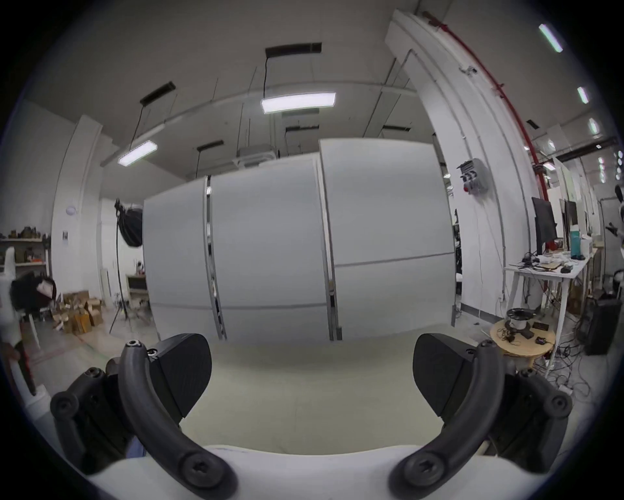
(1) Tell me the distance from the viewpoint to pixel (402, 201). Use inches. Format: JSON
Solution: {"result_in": 56.0}
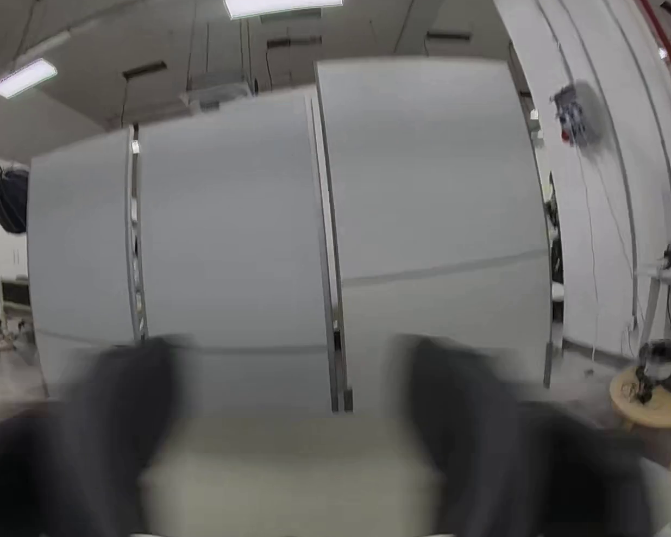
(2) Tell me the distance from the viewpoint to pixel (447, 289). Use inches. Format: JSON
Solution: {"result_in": 57.8}
